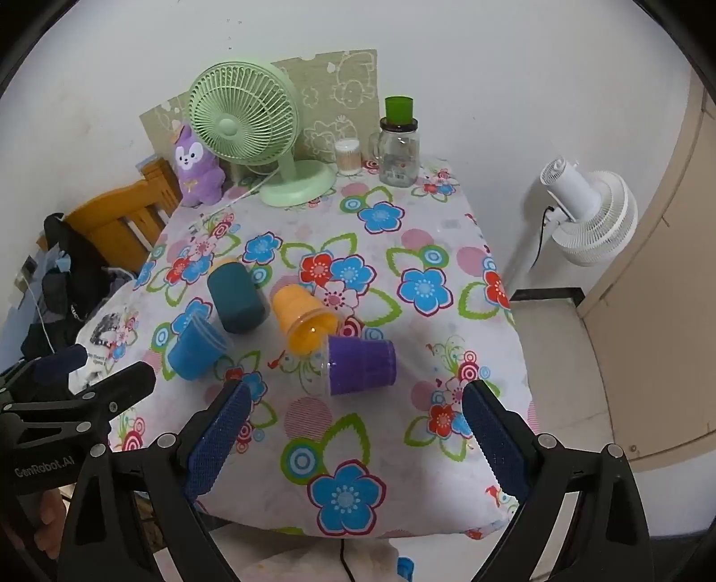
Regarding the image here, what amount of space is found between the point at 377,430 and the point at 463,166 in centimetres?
66.2

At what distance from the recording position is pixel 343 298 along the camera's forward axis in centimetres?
39.5

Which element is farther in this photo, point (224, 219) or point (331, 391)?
point (224, 219)

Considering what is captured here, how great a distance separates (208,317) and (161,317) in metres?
0.117

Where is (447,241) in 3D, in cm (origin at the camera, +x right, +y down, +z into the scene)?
(15.5, -11.0, 44.0)

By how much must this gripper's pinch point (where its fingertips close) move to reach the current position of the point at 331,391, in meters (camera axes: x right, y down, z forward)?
(-0.026, 0.052, 0.146)

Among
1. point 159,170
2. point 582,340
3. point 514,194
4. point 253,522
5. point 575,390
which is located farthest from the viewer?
point 582,340

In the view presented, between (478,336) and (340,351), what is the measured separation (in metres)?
0.192

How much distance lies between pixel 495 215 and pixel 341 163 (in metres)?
0.513

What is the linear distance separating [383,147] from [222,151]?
305 mm

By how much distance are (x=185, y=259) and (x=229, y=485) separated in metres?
0.432

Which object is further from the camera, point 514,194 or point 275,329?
point 514,194

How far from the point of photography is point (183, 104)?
429 mm

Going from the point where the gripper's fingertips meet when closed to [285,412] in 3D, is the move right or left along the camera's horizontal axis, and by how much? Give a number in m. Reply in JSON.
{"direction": "left", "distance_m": 0.087}

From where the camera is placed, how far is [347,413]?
1.008ft

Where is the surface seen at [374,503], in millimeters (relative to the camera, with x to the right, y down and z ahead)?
(21, 216, 246)

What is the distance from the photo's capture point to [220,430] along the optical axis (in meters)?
0.084

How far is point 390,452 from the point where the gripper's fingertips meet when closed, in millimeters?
200

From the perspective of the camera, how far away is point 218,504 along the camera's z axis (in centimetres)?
24.6

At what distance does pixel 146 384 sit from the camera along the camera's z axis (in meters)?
0.113

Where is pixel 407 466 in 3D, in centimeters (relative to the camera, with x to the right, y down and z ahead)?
(5.8, 17.9, 26.6)

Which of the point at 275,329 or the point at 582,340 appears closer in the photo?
the point at 275,329

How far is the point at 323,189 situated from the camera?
0.542 m

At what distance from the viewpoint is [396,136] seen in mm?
439

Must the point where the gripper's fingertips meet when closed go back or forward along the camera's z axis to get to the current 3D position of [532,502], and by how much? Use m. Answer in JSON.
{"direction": "back", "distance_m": 0.084}

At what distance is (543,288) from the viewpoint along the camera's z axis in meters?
1.123

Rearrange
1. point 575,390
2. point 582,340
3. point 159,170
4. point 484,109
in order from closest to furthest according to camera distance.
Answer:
point 484,109, point 159,170, point 575,390, point 582,340
